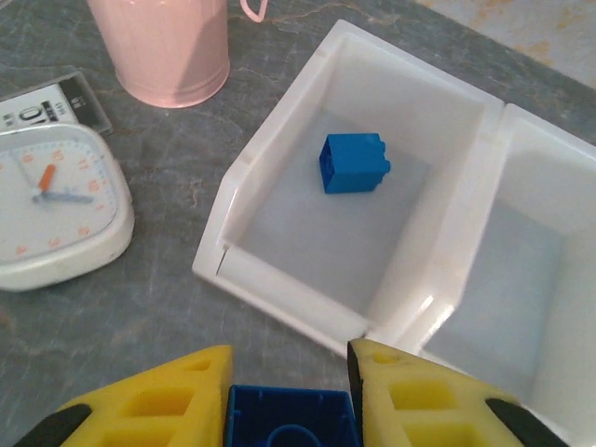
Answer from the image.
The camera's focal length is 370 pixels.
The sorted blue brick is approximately 5.1 cm in width.
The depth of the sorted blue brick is 25.1 cm.
